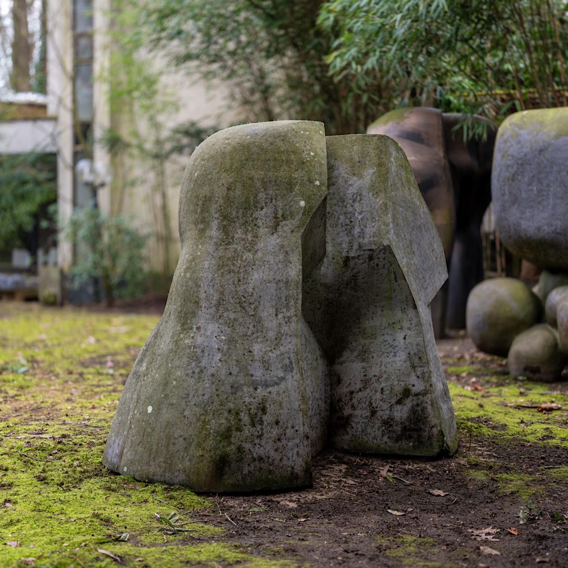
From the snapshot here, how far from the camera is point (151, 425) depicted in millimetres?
2742

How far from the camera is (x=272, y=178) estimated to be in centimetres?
286

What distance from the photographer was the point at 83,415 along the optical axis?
3.83 meters

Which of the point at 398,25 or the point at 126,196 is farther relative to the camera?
the point at 126,196

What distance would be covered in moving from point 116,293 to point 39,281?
1.24 meters

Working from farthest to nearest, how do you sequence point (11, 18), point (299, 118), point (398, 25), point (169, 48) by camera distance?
point (11, 18) > point (169, 48) > point (299, 118) > point (398, 25)

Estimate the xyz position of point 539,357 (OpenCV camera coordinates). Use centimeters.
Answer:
(174, 50, 491)

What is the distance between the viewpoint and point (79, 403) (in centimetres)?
422

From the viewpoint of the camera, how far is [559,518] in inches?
97.7

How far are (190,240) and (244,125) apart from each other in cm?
53

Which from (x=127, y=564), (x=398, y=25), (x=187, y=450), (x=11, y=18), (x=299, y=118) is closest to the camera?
(x=127, y=564)

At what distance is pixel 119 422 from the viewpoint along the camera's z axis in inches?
115

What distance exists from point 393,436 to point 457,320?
14.3 feet

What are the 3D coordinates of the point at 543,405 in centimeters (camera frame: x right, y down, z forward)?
(150, 70, 416)

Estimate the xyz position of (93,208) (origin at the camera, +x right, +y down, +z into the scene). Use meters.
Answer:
(-3.00, -1.19, 11.33)

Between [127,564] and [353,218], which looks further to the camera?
[353,218]

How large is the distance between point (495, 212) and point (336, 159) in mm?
2289

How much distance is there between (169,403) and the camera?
2.72m

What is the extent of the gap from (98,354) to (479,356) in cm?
334

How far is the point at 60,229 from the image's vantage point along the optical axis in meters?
11.6

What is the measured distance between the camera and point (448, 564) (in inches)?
84.3

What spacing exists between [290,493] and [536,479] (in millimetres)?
1022

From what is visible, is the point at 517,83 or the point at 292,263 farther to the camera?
the point at 517,83
